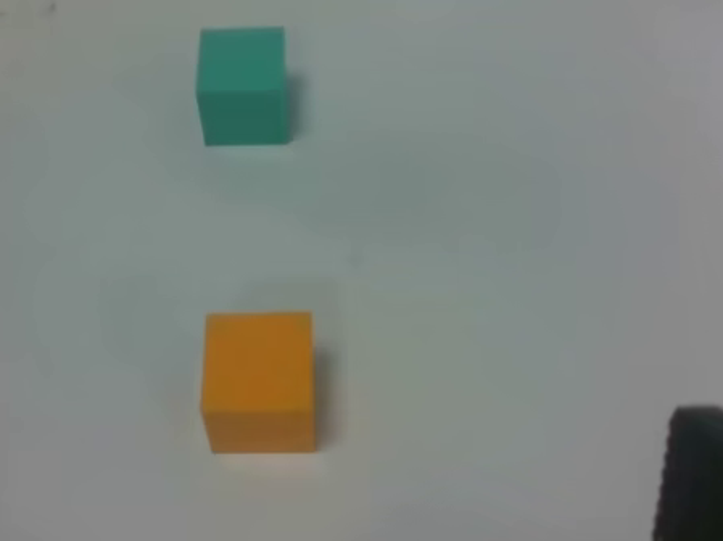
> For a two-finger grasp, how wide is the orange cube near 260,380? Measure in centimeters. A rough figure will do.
4 cm
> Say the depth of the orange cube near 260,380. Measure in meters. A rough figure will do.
0.35 m
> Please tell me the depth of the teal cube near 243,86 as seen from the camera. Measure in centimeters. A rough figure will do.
44 cm
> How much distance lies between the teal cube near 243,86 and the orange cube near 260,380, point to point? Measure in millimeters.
151 mm
